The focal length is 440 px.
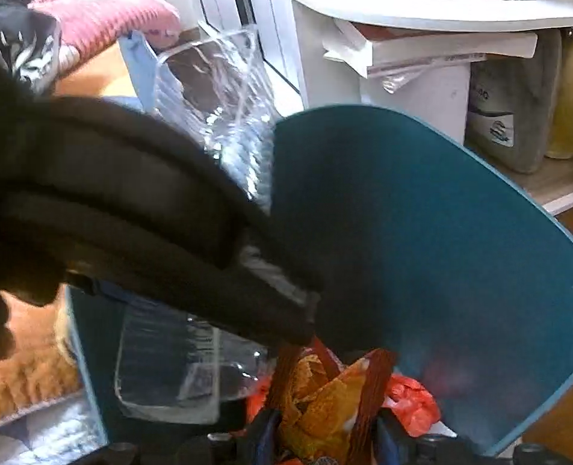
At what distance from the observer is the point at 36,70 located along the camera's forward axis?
42.6 centimetres

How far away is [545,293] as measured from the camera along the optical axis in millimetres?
199

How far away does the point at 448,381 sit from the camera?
0.344 meters

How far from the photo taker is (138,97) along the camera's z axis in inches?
18.35

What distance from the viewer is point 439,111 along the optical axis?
64.8 centimetres

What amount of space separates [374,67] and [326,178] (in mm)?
298

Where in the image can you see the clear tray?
(214, 85)

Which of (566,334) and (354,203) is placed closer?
(566,334)

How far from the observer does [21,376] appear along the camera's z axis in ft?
0.988

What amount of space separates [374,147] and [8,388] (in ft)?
1.100

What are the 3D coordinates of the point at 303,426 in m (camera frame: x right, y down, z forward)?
(0.004, 0.054, 0.117)

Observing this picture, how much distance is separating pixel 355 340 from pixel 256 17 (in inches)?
35.78

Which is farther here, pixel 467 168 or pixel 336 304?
pixel 336 304

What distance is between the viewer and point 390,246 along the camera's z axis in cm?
33.5

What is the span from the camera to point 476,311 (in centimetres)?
27.4

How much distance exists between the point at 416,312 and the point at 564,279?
7.00 inches

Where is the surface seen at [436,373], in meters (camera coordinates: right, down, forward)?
(0.130, 0.120, 0.361)

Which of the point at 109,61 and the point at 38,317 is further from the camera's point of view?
the point at 109,61
